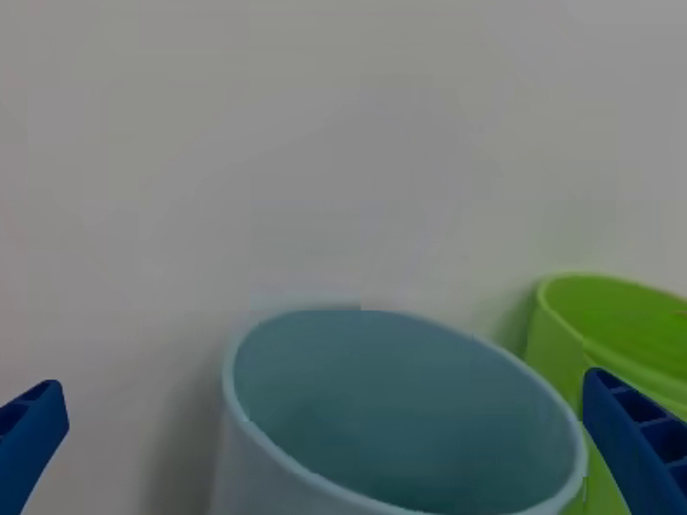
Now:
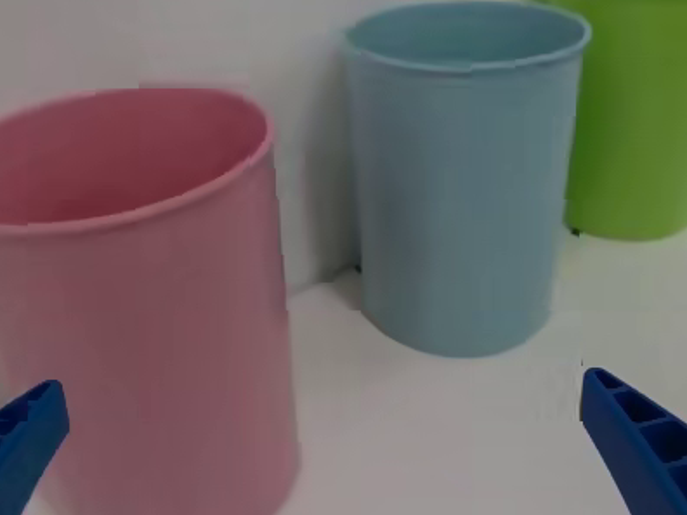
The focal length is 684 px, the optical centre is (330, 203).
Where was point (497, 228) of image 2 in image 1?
out of view
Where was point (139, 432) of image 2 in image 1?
out of view
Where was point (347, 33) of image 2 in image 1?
[246, 341]
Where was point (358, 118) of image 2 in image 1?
[216, 484]
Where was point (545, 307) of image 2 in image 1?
out of view
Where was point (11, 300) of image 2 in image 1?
out of view
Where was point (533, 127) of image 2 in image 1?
out of view
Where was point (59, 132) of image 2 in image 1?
out of view
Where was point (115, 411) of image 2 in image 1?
out of view
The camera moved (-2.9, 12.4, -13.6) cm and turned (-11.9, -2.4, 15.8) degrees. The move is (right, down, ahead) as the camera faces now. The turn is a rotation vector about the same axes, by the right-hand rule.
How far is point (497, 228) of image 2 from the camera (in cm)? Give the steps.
Match in image 1: out of view, so can't triangulate
Estimated depth ≈ 44.6 cm
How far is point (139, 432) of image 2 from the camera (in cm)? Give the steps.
Match in image 1: out of view, so can't triangulate
Estimated depth ≈ 31.7 cm
